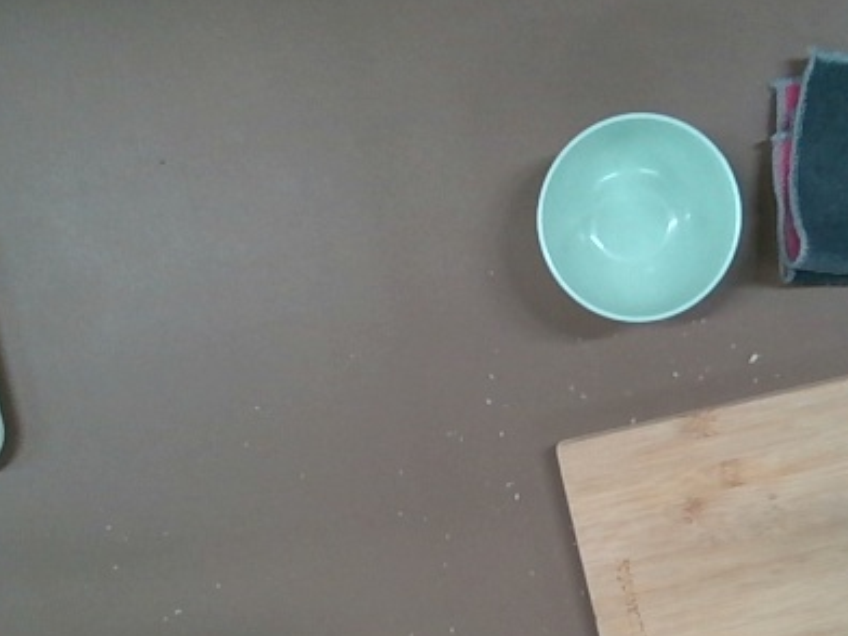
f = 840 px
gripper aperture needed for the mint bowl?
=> About 4.7 inches
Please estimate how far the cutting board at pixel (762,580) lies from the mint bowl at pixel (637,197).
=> About 10.6 inches
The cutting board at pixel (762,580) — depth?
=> About 22.4 inches
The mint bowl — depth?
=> About 20.6 inches
